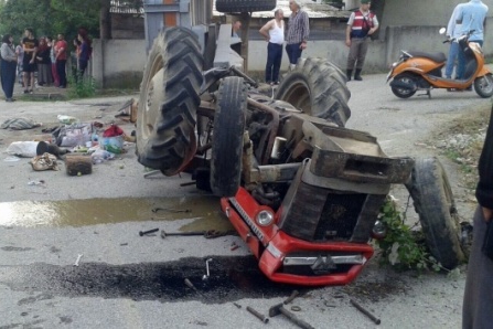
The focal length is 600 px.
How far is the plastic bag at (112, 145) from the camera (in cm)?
878.9
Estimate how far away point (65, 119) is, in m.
11.453
